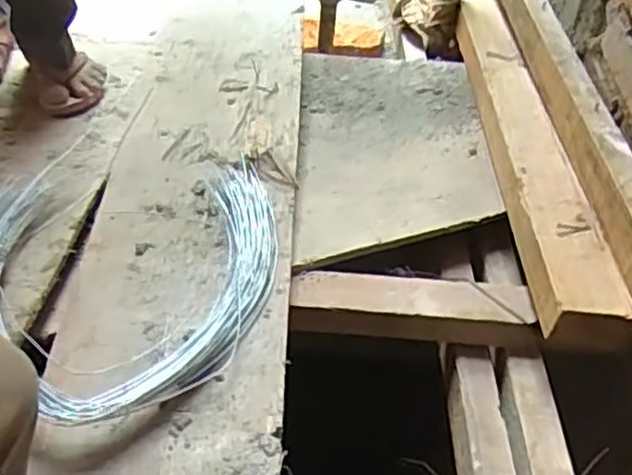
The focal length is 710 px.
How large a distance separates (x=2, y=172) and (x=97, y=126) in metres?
0.17

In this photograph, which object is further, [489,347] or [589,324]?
[489,347]

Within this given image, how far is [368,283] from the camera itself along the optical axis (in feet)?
2.85

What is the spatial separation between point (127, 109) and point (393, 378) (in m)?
1.07

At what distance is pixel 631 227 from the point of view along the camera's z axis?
2.613 ft

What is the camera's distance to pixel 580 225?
87.6 centimetres

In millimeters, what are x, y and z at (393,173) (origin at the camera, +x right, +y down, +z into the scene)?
(110, -91, 1021)

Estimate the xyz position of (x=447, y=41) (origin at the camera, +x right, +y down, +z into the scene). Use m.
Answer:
(0.259, -0.388, 1.425)

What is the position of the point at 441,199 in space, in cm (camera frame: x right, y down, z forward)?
(16.9, -5.2, 97.2)

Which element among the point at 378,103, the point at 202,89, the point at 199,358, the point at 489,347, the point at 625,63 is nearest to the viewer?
the point at 199,358

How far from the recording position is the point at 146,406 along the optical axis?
66.5cm

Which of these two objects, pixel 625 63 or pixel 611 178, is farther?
pixel 625 63

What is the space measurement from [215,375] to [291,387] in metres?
1.26

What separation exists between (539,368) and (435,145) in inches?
15.28

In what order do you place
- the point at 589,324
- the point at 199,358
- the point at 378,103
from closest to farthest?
the point at 199,358
the point at 589,324
the point at 378,103

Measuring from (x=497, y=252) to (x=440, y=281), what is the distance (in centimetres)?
13.5

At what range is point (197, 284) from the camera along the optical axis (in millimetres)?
803

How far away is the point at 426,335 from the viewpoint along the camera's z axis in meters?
0.85

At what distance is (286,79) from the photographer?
1.06 metres

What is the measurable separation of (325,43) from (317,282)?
644 mm

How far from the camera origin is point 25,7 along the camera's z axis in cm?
105.6

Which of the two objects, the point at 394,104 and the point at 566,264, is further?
the point at 394,104

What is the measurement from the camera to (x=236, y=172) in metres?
0.92
